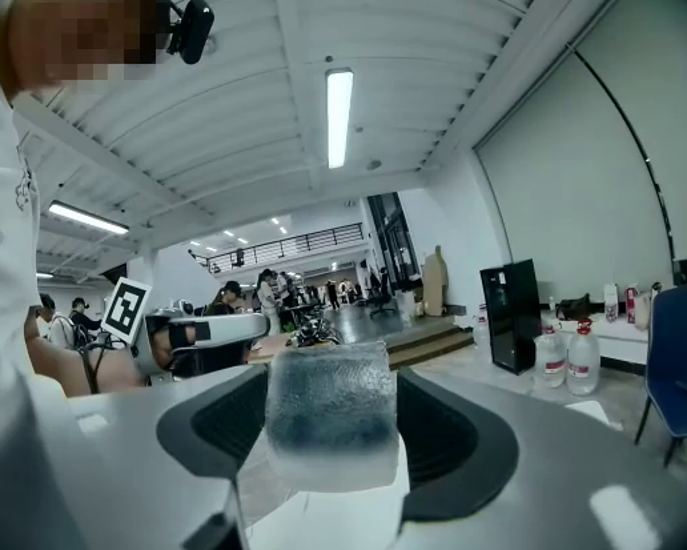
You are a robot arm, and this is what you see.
Question: How far away does the spot at pixel (499, 325) sit from the point where this was shot?
A) 375 centimeters B) 176 centimeters C) 82 centimeters
Answer: B

Question: What's the depth to the spot at pixel (467, 237)?
A) 185 centimeters B) 123 centimeters C) 82 centimeters D) 278 centimeters
Answer: D

Question: what depth is the spot at pixel (481, 313) at
A) 321 centimeters B) 227 centimeters
Answer: B

Question: So how far away from us is the spot at pixel (350, 240) in this picture?
A) 421 centimeters B) 276 centimeters C) 643 centimeters D) 982 centimeters
Answer: C

Question: Report the depth value at the spot at pixel (438, 232).
A) 173 centimeters B) 355 centimeters
Answer: B

Question: Not the pixel distance, the real one: how far is the spot at pixel (361, 244) from the spot at pixel (294, 180)?
A) 190 centimeters B) 95 centimeters C) 378 centimeters
Answer: C

Question: Compute the depth of the spot at pixel (361, 244) in camera coordinates.
A) 1136 centimeters B) 642 centimeters
Answer: B

